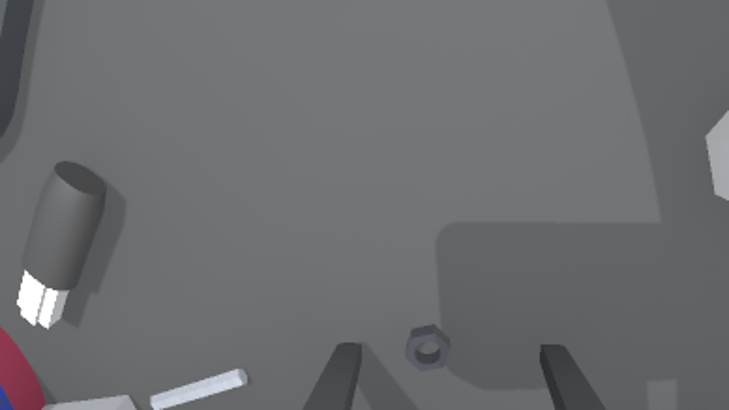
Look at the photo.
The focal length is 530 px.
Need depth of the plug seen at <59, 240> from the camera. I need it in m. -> 0.11
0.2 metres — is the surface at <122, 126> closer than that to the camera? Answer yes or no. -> yes
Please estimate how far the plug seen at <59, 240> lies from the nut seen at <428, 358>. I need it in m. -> 0.09
